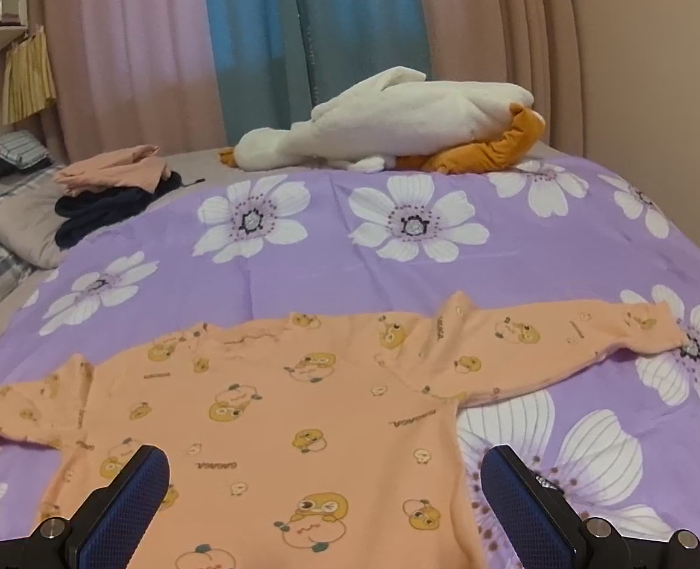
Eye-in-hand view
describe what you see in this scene a peach long-sleeved top with a cartoon print is spread out on a bed with a purple floral cover. a white plush toy with orange parts lies toward the back, and some folded clothes are piled off to the left. curtains hang behind the bed, and the two gripper fingers show at the bottom of the view.
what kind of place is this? a bedroom
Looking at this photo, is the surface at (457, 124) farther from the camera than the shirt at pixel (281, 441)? Yes
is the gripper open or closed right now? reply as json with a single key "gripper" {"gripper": "open"}
